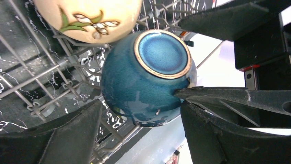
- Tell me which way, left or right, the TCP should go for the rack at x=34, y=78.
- Left
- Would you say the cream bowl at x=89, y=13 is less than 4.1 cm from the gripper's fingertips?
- No
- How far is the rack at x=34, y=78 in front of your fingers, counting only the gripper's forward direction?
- 0.04 m
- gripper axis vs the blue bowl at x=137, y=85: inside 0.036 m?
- Yes
